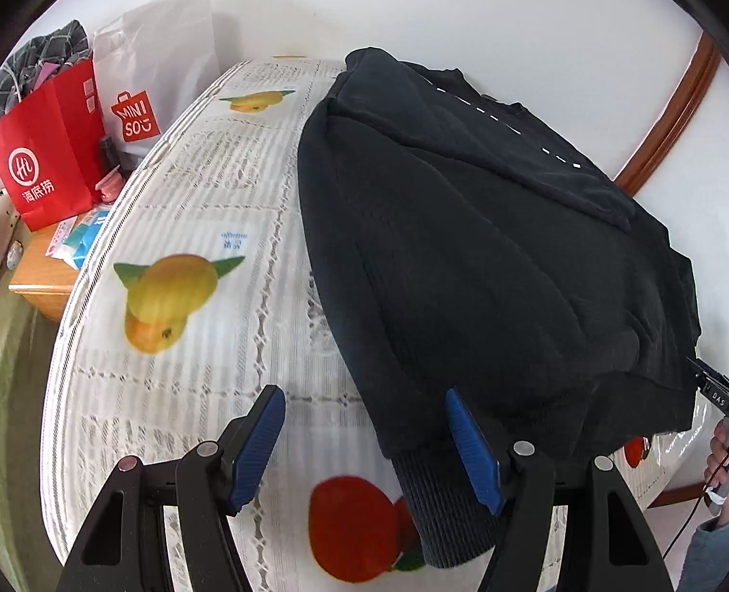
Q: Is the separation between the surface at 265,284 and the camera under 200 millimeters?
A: Yes
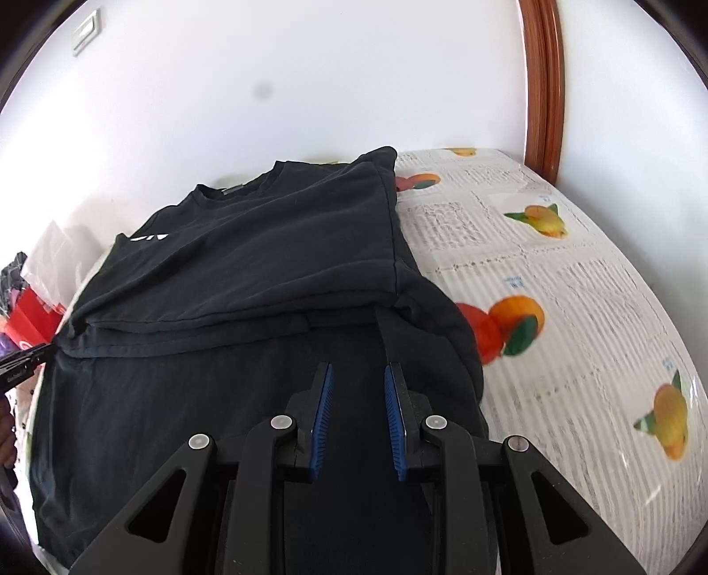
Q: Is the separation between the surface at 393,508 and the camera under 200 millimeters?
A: Yes
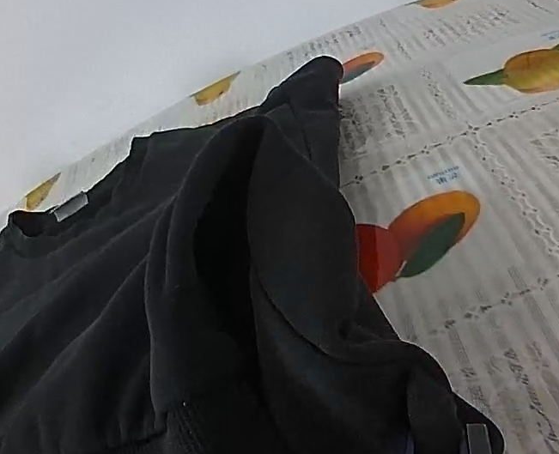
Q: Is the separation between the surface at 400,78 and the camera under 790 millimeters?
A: Yes
